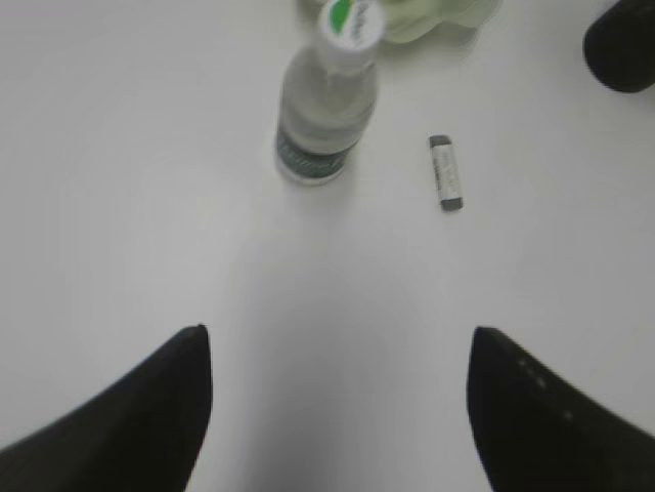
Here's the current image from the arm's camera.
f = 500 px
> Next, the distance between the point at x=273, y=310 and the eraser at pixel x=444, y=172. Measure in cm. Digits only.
17.3
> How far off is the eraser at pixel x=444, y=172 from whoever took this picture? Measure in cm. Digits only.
40.5
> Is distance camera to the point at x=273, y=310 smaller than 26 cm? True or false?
False
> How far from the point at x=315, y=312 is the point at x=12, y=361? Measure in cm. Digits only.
20.6
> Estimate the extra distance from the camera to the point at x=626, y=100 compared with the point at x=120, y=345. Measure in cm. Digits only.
10.8
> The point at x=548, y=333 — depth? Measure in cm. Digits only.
40.4
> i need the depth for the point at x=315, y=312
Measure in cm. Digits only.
37.7
